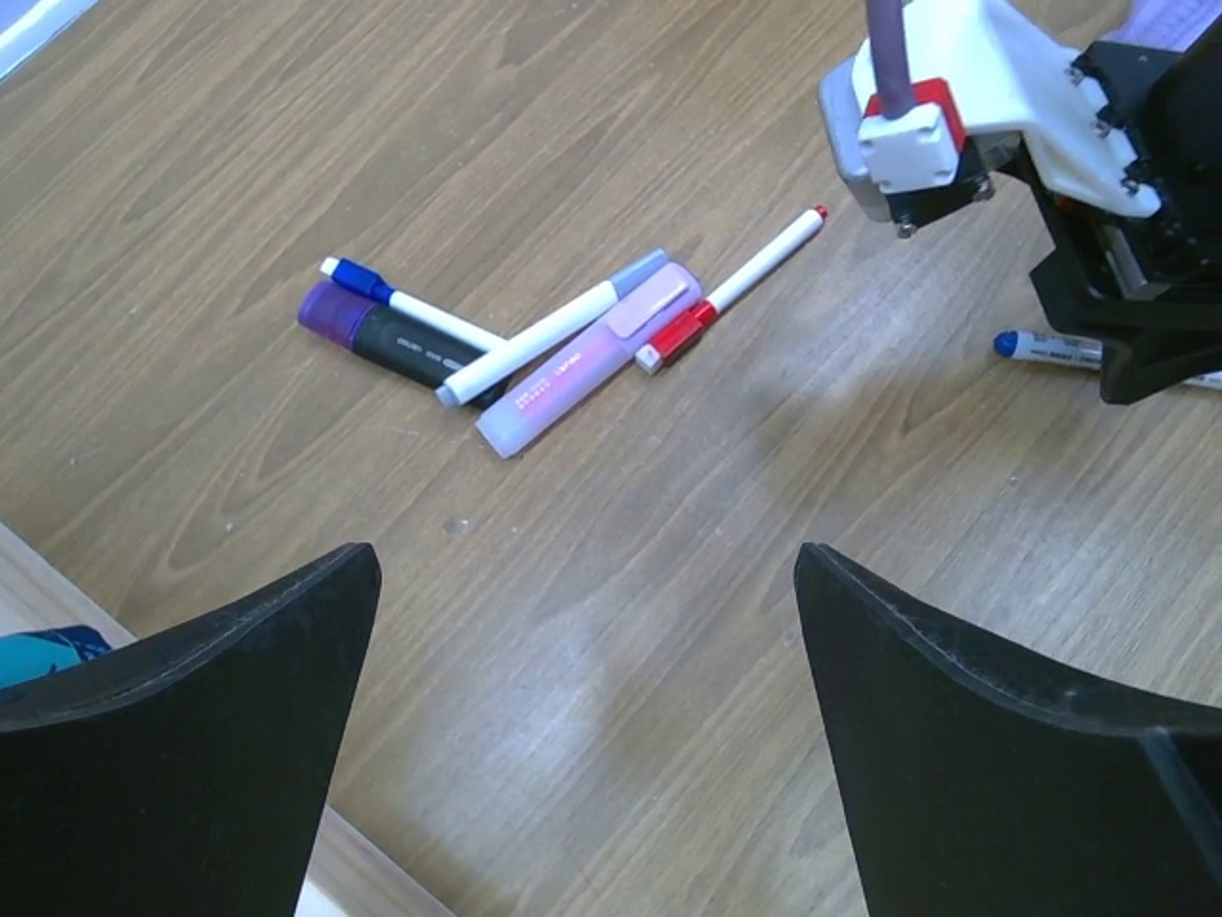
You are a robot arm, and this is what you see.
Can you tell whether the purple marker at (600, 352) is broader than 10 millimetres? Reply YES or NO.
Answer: YES.
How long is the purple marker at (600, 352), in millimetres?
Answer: 117 millimetres end to end.
